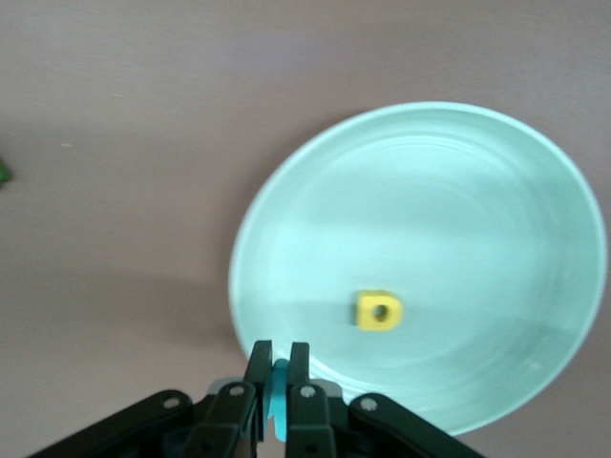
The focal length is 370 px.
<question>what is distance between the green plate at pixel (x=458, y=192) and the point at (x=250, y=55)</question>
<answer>roughly 0.132 m</answer>
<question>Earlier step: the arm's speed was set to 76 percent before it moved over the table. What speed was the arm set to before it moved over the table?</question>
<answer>76 percent</answer>
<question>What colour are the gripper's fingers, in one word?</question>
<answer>Black</answer>
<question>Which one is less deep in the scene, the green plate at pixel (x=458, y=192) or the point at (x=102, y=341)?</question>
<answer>the green plate at pixel (x=458, y=192)</answer>
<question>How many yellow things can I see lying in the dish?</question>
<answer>There is one yellow thing in the dish.</answer>
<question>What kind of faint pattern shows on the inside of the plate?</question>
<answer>Faint circular rings</answer>
